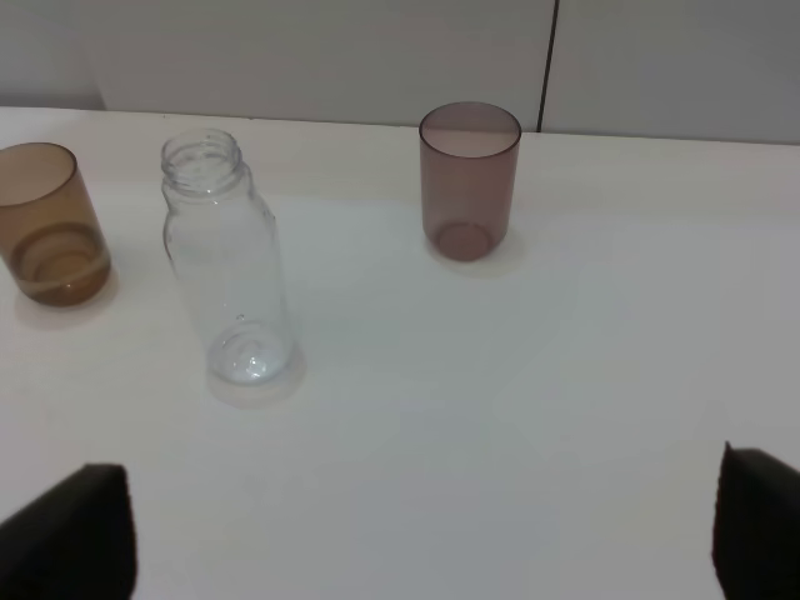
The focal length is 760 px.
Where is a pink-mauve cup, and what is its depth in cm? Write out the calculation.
Location: (469, 181)
Edges: (470, 101), (470, 260)
Apparent size = 260 - 101 = 159 px
Actual size ~ 11.1 cm
Depth = focal length * actual size / apparent size = 760 * 11.1 / 159 = 53.1 cm
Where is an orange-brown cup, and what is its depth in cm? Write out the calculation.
Location: (49, 225)
Edges: (15, 145), (73, 305)
Apparent size = sqrt((73 - 15)**2 + (305 - 145)**2) = 170 px
Actual size ~ 10.9 cm
Depth = focal length * actual size / apparent size = 760 * 10.9 / 170 = 48.7 cm
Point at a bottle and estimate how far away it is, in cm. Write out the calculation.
Location: (231, 263)
Edges: (175, 275), (280, 257)
Apparent size = sqrt((280 - 175)**2 + (275 - 257)**2) = 107 px
Actual size ~ 5.8 cm
Depth = focal length * actual size / apparent size = 760 * 5.8 / 107 = 41.2 cm
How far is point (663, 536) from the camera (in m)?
0.41
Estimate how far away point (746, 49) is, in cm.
60.9
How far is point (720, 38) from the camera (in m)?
0.60
